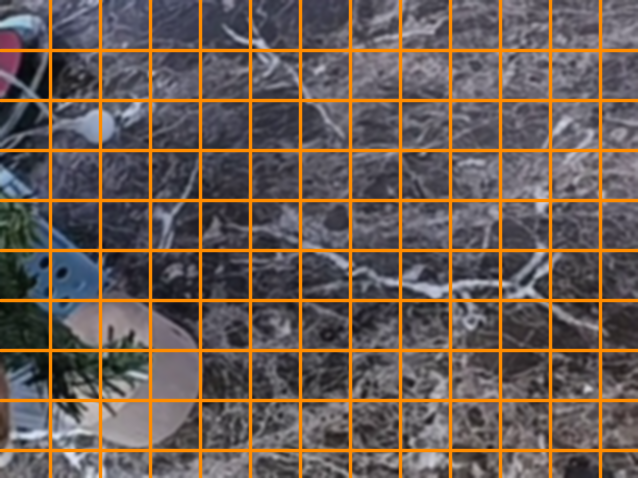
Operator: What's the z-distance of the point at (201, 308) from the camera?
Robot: 16.8 inches
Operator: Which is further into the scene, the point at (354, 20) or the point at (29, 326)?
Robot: the point at (354, 20)
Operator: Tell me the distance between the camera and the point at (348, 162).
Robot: 16.8 inches
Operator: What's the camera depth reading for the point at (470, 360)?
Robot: 13.4 inches
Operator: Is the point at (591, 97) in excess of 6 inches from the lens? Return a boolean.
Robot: true
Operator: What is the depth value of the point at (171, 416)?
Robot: 15.2 inches
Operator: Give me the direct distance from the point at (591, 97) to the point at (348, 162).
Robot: 5.7 inches
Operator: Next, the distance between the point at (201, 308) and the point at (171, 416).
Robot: 2.7 inches
